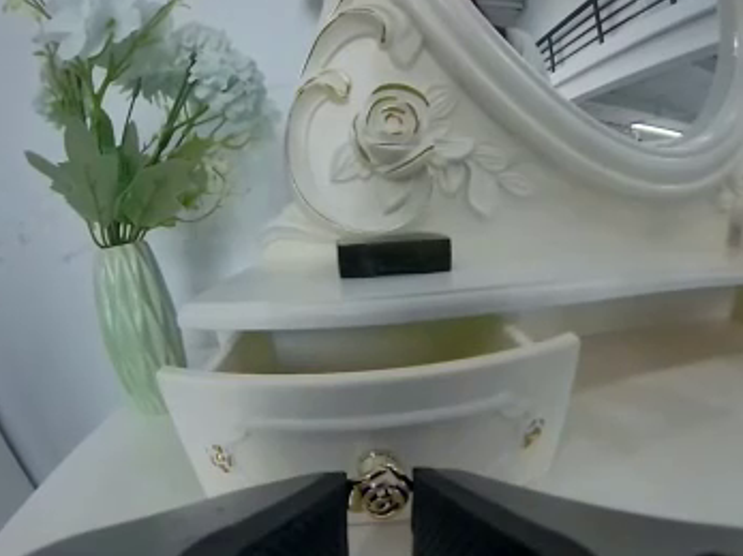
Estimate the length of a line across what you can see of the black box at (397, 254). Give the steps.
Real size ≈ 6.1 cm
Edges: (336, 259), (450, 251)
Size in the image = √((450 − 336)² + (259 − 251)²) = 114 px
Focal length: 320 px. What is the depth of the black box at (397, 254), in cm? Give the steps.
Distance from the camera = focal length × real size ÷ size in the image = 320 × 6.1 ÷ 114 = 17.1 cm
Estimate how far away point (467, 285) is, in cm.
14.7
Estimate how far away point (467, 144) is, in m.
0.235
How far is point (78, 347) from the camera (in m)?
0.326
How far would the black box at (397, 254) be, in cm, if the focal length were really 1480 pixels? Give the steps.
Distance from the camera = focal length × real size ÷ size in the image = 1480 × 6.1 ÷ 114 = 79.2 cm
